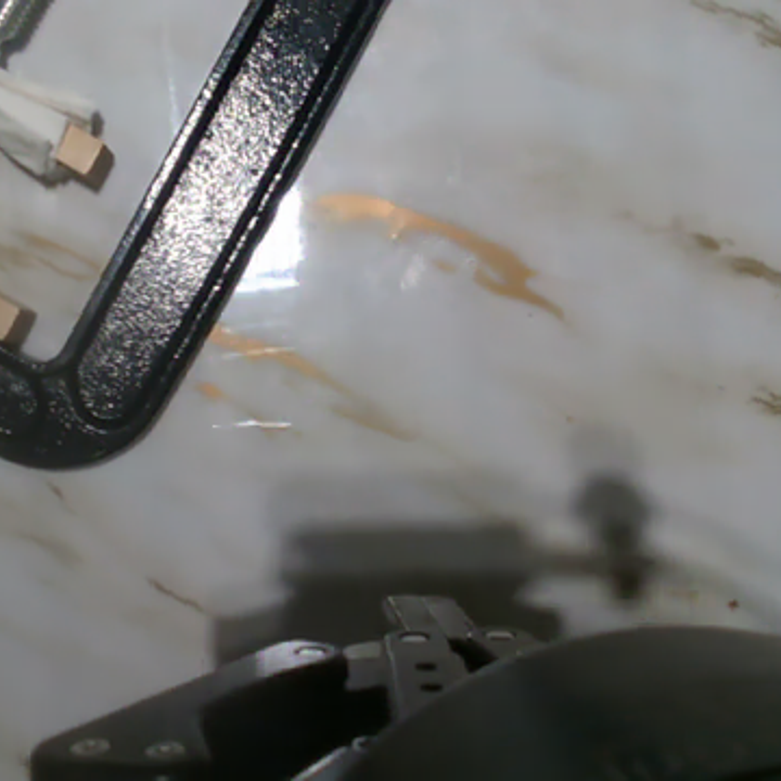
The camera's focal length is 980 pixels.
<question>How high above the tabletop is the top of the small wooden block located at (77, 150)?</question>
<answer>25 mm</answer>
